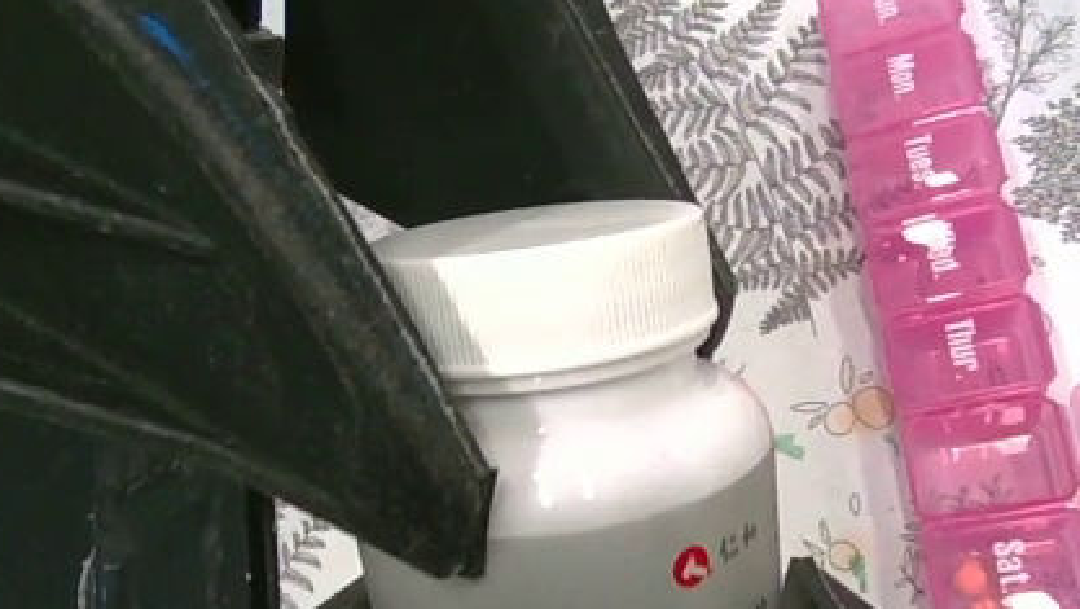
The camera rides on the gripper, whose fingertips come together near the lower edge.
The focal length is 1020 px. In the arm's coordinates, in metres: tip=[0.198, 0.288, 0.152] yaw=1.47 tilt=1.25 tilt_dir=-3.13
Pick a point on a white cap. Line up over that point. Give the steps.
White cap: pixel (542, 291)
Where the gripper would land: (595, 590)
Error right in the image ≈ 0.016 m (measured in the arm's xy plane; from this camera angle, the point appears left of the landing spot)
Error up in the image ≈ 0.015 m
Image right, in the arm's axes = (cos(yaw), sin(yaw)) = (cos(1.47), sin(1.47)) = (0.101, 0.995)
Image up, in the arm's axes = (-sin(yaw), cos(yaw)) = (-0.995, 0.101)
Move = error right × image right + error up × image up = 0.016 × (0.101, 0.995) + 0.015 × (-0.995, 0.101) = (-0.013, 0.017) m
Goal = tip + move = (0.198, 0.288) + (-0.013, 0.017) = (0.185, 0.305) m
Length of the move = √((-0.013)² + 0.017²) = 0.021 m
Lined up already (within 0.02 m)? 0.021 ≥ 0.02, so no
